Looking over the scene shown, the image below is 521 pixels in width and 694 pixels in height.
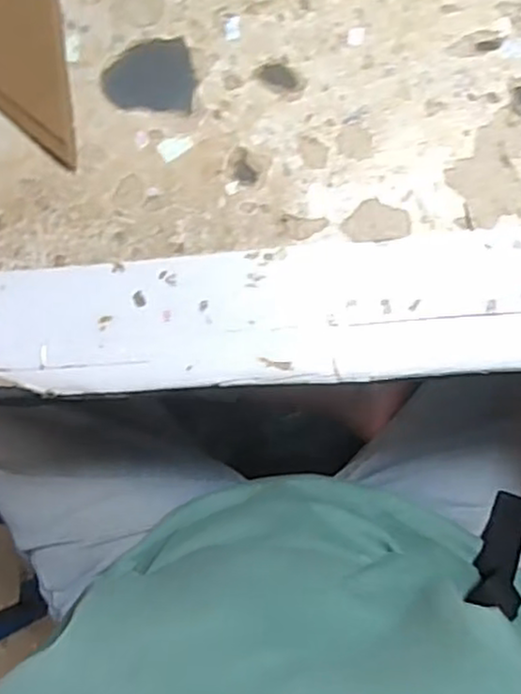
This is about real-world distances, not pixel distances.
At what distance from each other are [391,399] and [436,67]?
0.278 metres

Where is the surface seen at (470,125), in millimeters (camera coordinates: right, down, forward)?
(90, -97, 327)

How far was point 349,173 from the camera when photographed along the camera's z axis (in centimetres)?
32.6

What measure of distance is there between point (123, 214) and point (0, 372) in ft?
0.308

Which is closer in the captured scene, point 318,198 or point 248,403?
point 318,198

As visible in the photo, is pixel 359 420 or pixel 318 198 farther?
pixel 359 420

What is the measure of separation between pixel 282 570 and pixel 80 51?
0.254 m

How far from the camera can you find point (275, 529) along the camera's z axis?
374 millimetres

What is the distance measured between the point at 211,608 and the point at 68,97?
236 millimetres

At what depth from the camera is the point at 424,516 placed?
19.03 inches

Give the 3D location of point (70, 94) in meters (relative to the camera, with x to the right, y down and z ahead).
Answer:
(-0.090, -0.117, 0.329)

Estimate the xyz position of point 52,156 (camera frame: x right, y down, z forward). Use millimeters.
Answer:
(-98, -88, 326)

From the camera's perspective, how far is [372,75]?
1.084 ft

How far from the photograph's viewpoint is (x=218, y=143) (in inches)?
12.91

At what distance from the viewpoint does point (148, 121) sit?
33.0 cm

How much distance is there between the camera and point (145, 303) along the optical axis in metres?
0.325

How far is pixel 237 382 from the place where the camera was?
321 mm

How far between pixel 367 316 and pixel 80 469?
27.2 centimetres

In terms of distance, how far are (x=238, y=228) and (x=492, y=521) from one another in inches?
11.40

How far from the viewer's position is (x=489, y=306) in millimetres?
323
